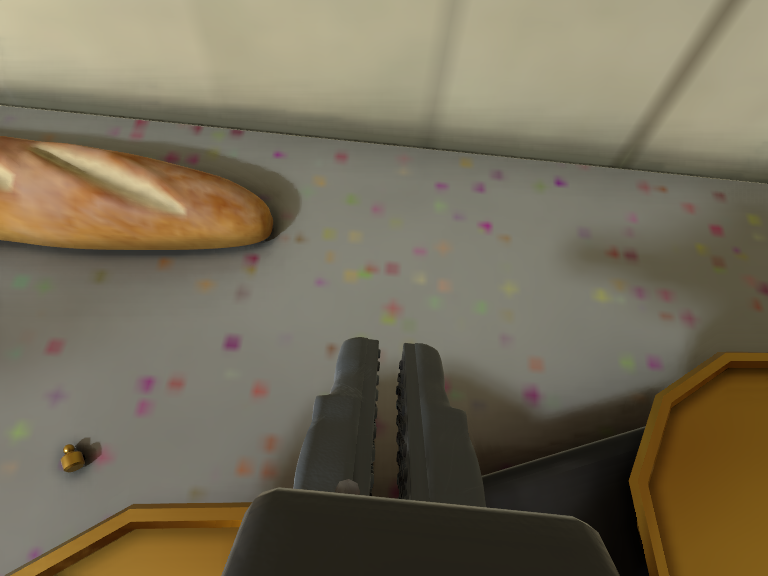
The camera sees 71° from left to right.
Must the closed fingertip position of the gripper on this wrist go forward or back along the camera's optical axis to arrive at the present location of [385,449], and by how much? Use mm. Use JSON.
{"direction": "forward", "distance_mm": 121}

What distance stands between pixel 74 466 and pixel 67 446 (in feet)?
0.037

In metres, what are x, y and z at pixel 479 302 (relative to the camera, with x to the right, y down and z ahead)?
(0.058, 0.009, 0.332)

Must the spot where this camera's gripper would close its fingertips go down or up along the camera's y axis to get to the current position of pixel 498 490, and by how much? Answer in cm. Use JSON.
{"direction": "down", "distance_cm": 6.4}

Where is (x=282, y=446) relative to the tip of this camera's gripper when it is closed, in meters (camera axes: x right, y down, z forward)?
(-0.055, 0.059, 0.118)

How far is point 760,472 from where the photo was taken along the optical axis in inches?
8.97

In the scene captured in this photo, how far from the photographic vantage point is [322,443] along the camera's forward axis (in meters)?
0.109

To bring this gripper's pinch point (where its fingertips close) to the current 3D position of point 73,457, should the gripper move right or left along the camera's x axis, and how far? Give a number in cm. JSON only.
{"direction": "left", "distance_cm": 15.5}

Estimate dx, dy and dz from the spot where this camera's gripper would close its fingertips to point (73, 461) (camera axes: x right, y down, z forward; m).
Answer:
(-0.154, 0.061, 0.100)

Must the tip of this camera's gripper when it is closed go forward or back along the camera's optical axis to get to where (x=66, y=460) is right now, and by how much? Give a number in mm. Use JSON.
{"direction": "forward", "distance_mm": 100}

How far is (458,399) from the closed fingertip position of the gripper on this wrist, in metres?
0.147

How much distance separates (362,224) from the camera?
353 millimetres

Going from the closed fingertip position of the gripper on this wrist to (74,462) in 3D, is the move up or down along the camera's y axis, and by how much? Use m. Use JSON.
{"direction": "down", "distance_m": 0.062}

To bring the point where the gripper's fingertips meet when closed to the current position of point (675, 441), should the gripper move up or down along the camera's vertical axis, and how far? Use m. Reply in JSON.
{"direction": "down", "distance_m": 0.042}

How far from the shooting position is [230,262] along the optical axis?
33.4cm

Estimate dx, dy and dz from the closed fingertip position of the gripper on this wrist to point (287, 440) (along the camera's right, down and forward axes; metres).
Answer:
(-0.052, 0.057, 0.120)

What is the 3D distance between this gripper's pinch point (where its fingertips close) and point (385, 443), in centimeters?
13.6

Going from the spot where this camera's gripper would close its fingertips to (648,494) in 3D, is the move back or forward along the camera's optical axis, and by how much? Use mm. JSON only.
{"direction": "forward", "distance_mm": 48}
